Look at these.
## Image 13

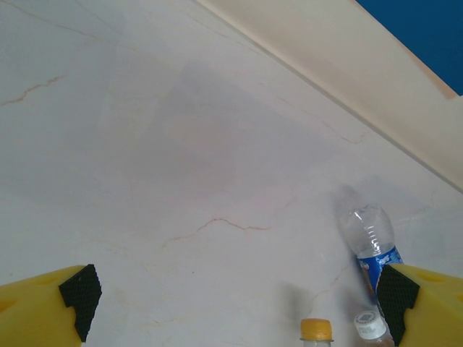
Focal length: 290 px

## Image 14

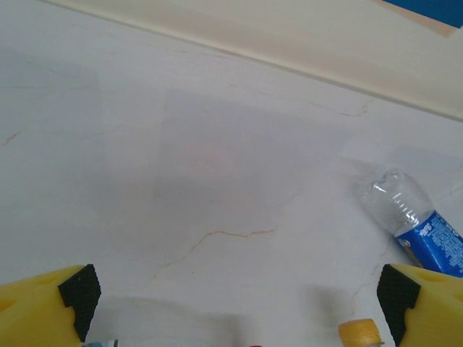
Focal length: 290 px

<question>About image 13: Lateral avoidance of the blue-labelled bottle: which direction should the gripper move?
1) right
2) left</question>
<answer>2</answer>
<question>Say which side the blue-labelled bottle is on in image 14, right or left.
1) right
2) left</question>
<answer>1</answer>
